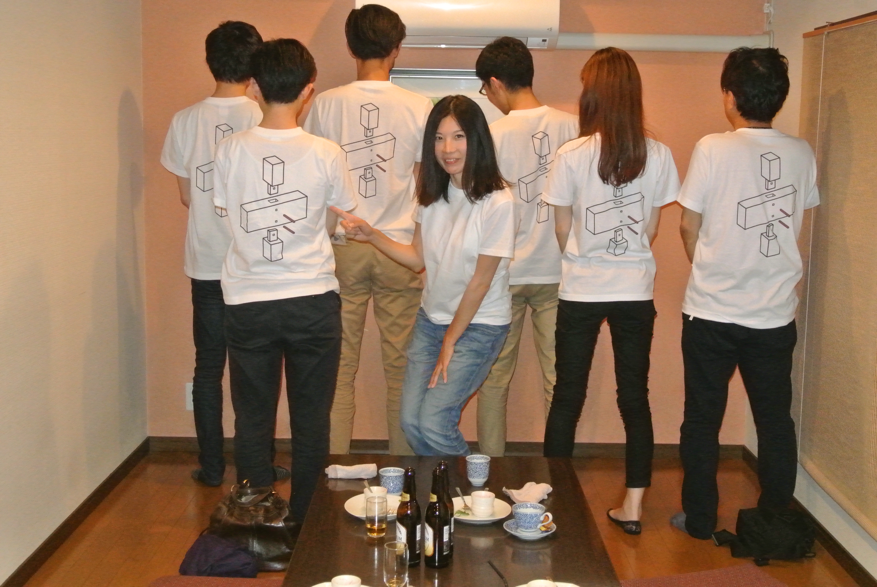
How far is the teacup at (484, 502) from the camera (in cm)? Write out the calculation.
Edge pixels: (483, 490), (483, 517)
Actual size ≈ 7.2 cm
Apparent size = 517 - 490 = 27 px
Focal length ≈ 1190 px
Depth = focal length × actual size / apparent size = 1190 × 7.2 / 27 = 317.3 cm
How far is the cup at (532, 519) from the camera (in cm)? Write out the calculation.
Edge pixels: (514, 517), (552, 517)
Actual size ≈ 9.8 cm
Apparent size = 552 - 514 = 38 px
Depth = focal length × actual size / apparent size = 1190 × 9.8 / 38 = 306.9 cm
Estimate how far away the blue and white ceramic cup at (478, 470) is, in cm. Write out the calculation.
Edge pixels: (478, 454), (478, 486)
Actual size ≈ 9.4 cm
Apparent size = 486 - 454 = 32 px
Depth = focal length × actual size / apparent size = 1190 × 9.4 / 32 = 349.6 cm
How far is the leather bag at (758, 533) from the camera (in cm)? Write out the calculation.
Edge pixels: (713, 535), (815, 535)
Actual size ≈ 34.2 cm
Apparent size = 815 - 713 = 102 px
Depth = focal length × actual size / apparent size = 1190 × 34.2 / 102 = 399.0 cm
